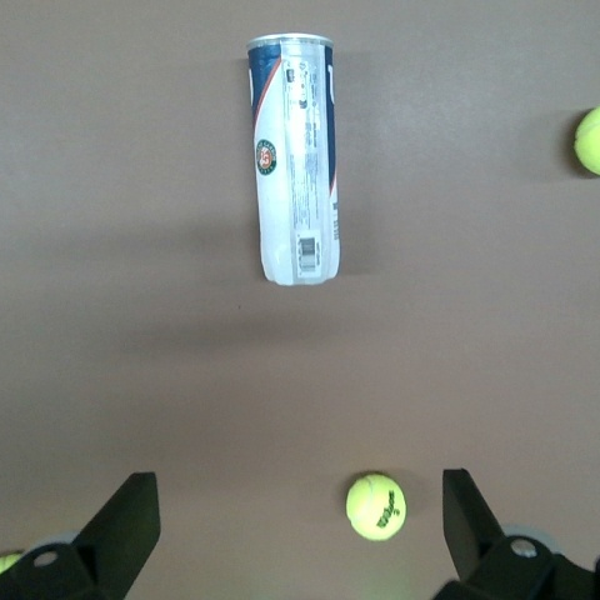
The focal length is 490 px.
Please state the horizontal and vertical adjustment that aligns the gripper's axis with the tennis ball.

Right 0.062 m / down 0.207 m

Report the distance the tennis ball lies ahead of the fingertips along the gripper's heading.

0.342 m

